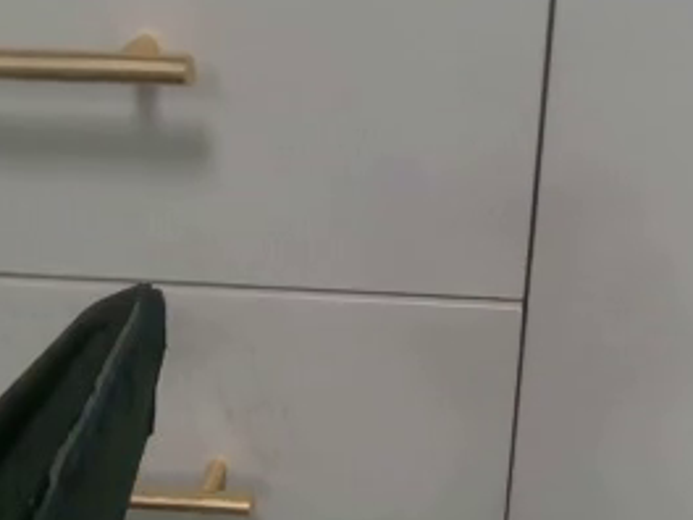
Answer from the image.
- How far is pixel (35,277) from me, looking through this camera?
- ~39.4 centimetres
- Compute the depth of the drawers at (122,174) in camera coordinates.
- ~35.6 centimetres
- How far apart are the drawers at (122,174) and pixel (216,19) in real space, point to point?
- ~7.9 centimetres
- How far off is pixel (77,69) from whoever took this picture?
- ~31.1 centimetres
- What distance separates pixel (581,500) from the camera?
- ~41.7 centimetres
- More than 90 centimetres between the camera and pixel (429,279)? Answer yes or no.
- no
